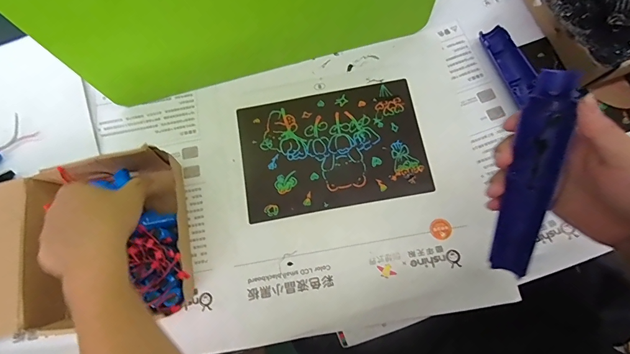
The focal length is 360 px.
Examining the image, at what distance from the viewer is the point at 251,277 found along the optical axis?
0.39m

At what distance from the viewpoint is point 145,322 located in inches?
10.83

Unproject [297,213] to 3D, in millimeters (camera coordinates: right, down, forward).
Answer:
(-19, 41, 407)

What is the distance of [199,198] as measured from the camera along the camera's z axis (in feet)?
1.38

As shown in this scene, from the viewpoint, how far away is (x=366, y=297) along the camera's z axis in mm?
376

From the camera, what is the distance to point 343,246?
1.286 feet

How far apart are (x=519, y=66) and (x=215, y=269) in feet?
1.39

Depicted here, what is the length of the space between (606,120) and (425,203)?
183mm

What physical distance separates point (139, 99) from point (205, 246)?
0.26 meters

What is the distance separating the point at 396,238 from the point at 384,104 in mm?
162

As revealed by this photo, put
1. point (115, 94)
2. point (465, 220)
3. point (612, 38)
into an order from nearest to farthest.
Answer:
point (465, 220)
point (612, 38)
point (115, 94)

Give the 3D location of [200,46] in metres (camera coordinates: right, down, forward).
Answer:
(-0.171, -0.195, 0.532)

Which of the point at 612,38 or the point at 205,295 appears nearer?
the point at 205,295

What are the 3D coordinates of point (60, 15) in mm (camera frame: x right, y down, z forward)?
(-328, -209, 460)

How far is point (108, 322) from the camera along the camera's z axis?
25.8cm

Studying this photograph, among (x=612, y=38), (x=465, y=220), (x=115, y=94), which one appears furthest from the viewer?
(x=115, y=94)

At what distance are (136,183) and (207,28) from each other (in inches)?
11.31

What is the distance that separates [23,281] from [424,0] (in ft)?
1.73

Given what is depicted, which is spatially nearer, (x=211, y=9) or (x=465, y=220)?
(x=465, y=220)

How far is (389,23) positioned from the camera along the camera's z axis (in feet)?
1.53

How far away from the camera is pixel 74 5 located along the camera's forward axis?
465mm

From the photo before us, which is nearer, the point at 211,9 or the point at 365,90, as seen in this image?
the point at 365,90

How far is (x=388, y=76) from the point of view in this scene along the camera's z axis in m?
0.44
